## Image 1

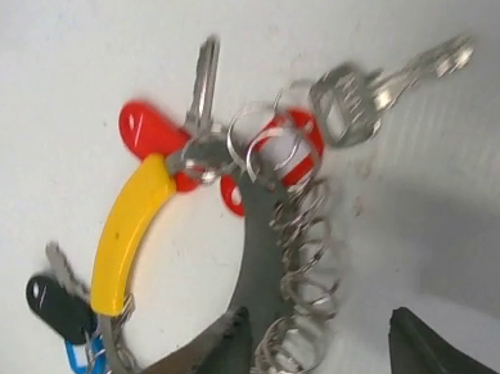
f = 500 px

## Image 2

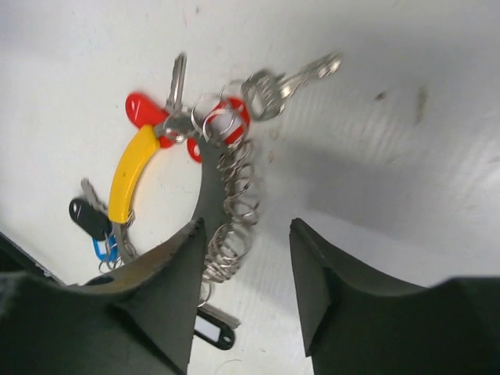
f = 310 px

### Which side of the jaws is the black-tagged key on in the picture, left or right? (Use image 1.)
left

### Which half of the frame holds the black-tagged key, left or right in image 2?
left

